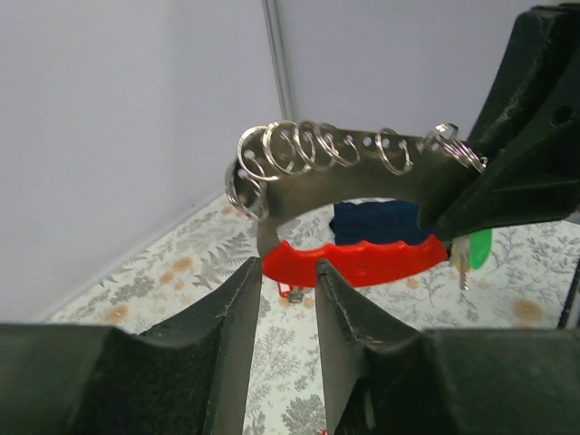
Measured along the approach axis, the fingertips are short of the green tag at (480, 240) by 5.1 centimeters.
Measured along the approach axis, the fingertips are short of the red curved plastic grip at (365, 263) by 2.5 centimeters.
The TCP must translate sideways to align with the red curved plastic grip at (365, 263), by 4.4 centimeters right.
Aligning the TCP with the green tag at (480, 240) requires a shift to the right.
